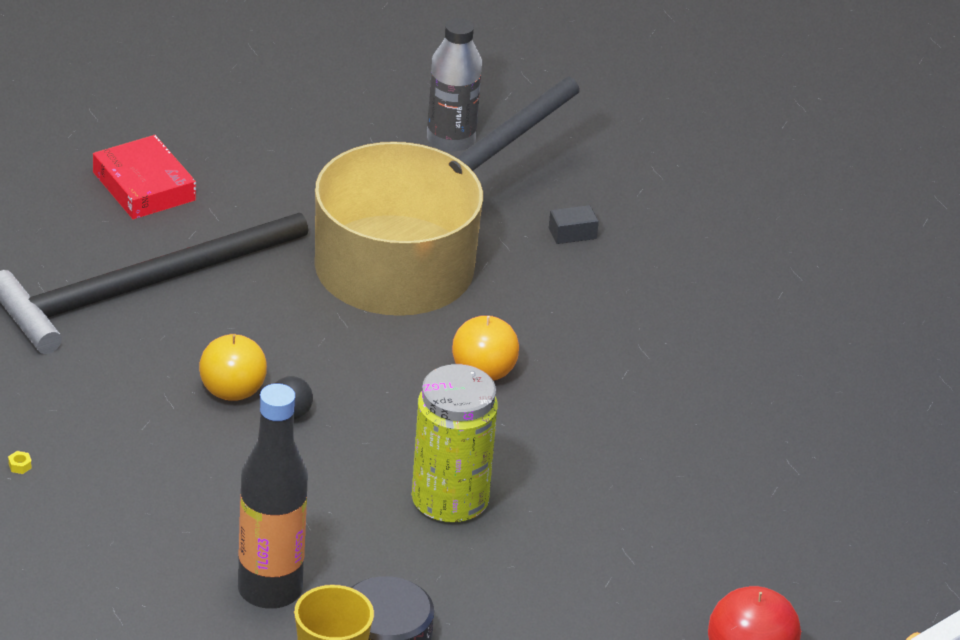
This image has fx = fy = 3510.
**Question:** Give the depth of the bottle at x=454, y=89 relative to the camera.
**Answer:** I'd say 12.2 ft.

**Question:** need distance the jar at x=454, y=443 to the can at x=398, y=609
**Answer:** 0.6 ft

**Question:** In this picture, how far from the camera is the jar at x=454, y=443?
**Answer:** It's about 10.7 ft away.

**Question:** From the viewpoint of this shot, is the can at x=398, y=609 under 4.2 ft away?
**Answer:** No.

